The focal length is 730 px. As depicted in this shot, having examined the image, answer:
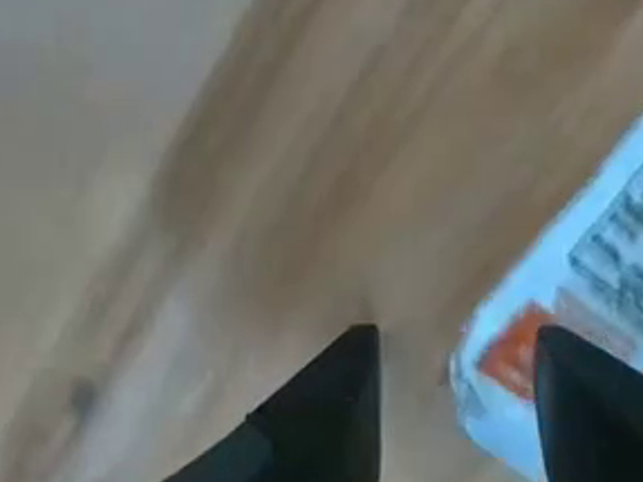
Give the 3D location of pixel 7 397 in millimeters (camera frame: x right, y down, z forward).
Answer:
(-48, 24, 117)

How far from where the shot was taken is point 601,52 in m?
0.097

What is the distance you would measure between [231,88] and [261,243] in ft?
0.075

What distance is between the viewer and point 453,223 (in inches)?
4.22

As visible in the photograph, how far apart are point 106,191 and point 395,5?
0.047m

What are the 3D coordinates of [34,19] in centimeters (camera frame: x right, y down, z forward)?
(-3.5, -2.8, 9.4)

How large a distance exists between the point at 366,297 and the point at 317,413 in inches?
1.52

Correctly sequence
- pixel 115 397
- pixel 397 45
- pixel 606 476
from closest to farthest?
1. pixel 606 476
2. pixel 397 45
3. pixel 115 397

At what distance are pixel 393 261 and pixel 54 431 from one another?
0.060m

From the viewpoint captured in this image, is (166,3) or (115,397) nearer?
(166,3)

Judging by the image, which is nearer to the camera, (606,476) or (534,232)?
(606,476)

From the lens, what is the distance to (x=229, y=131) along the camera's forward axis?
0.101m

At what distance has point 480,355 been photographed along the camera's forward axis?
0.383 ft

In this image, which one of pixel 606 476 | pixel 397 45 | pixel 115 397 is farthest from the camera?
pixel 115 397

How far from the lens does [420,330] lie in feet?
0.376

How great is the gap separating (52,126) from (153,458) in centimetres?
5.6

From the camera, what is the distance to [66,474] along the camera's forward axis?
4.86 inches

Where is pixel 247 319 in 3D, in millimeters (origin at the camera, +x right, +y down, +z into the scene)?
(-11, 12, 113)

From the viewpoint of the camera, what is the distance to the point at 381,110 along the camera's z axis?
10.0 cm

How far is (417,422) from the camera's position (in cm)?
12.2

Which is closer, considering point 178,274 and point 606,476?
point 606,476

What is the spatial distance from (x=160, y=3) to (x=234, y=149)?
21mm

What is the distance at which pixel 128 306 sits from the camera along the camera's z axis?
11.1 cm
